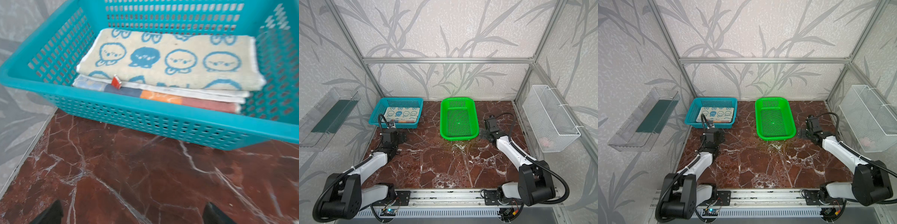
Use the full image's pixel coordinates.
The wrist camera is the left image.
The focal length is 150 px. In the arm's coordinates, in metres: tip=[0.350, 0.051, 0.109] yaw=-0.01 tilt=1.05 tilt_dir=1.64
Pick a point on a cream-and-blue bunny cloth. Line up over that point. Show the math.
Cream-and-blue bunny cloth: pixel (171, 60)
Spot straight below the gripper: (141, 221)
Gap right in the picture ≈ 0.063 m
Gap up in the picture ≈ 0.210 m
Picture right, in the arm's axes = (cos(yaw), sin(yaw)) = (cos(-0.01), sin(-0.01)) = (1.000, -0.010)
Picture up, in the arm's axes = (-sin(yaw), cos(yaw)) = (0.010, 1.000)
Move = gap right · picture right + gap up · picture up = 0.063 · (1.000, -0.010) + 0.210 · (0.010, 1.000) = (0.065, 0.209) m
Target = tip + move = (0.350, 0.051) + (0.065, 0.209) = (0.415, 0.260) m
Distance to move = √(0.065² + 0.209²) = 0.219 m
Lined up before the move (within 0.02 m)? 0.219 ≥ 0.02, so no
